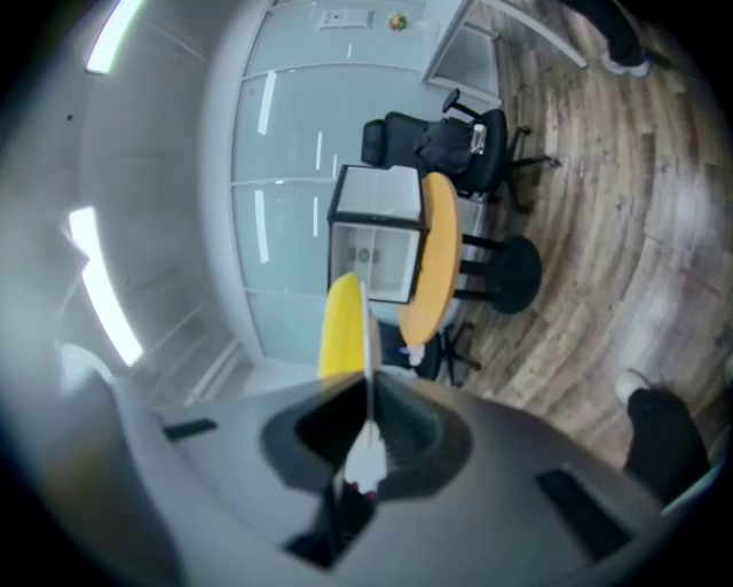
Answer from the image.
Distance from camera: which is greater, the point at (401, 173) or the point at (235, 197)? Reply in plain English.
The point at (235, 197) is more distant.
Next: the point at (218, 236) or the point at (357, 259), which is closer to the camera? Reply in plain English.
The point at (357, 259) is closer to the camera.
Give me the depth of the point at (228, 283). Use centimetres. Reply in plain English.
Roughly 162 cm from the viewpoint.
Where along the depth axis is the point at (270, 143), counting from the camera? Use centimetres. Reply in plain English.
Roughly 106 cm.
Estimate the distance that separates the point at (260, 302) and the point at (357, 259). Use centimetres. Reply in plain English.
That's roughly 136 cm.
Q: distance between the point at (218, 236) and the point at (401, 173)? Use centimetres. Reply in plain English.
About 182 cm apart.
Now find how far the point at (270, 143) is from the point at (228, 283). Use centimetres. Reply in plain English.
I get 148 cm.
